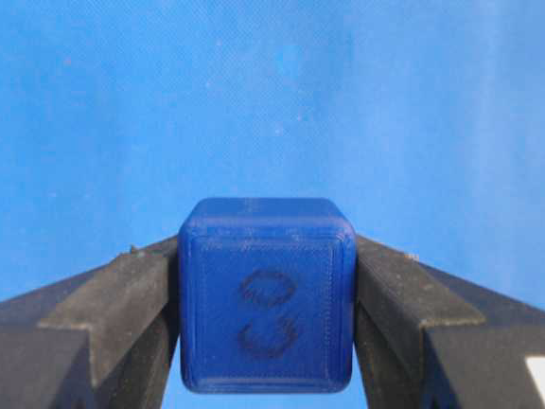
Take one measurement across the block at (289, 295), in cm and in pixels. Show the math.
Actual size ~ 3.7 cm
Opposite edges: (180, 295), (354, 295)
Size in the image = 354 - 180 = 174 px
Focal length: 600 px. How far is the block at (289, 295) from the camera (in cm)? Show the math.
Distance from the camera = focal length * actual size / size in the image = 600 * 3.7 / 174 = 12.8 cm
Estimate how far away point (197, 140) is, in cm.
25.2
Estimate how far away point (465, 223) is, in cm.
26.6
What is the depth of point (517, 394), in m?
0.086
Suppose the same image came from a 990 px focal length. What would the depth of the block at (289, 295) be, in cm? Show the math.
Distance from the camera = focal length * actual size / size in the image = 990 * 3.7 / 174 = 21.1 cm
